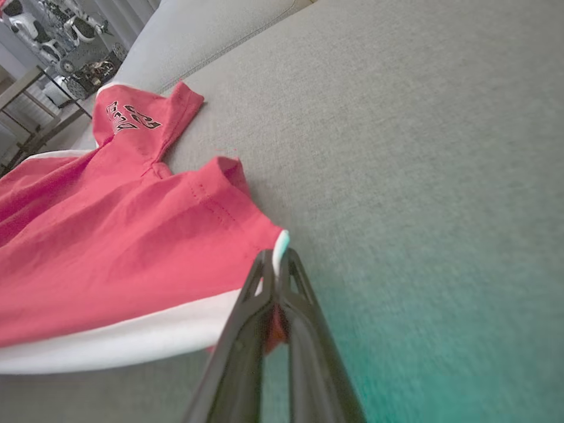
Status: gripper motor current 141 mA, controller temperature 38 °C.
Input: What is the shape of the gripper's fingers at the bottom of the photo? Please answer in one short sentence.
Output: The fingers are long and narrow, tapering towards their tips.
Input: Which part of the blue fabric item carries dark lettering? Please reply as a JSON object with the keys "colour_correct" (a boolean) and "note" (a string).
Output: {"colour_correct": false, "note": "The fabric item with dark lettering is red with white edging, not blue; the lettering is near its far end."}
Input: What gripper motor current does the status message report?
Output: 141 mA
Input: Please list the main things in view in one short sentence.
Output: A red and white garment, a grey upholstered surface, a pale cushion, gripper fingers and some cluttered equipment in the background are in view.
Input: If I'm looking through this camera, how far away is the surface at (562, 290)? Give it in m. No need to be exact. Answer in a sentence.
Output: From where the picture was taken, the surface at (562, 290) is about 0.10 metres away.
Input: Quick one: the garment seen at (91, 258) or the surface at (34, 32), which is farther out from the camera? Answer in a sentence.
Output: Comparing the garment seen at (91, 258) and the surface at (34, 32), the more distant object is the surface at (34, 32).
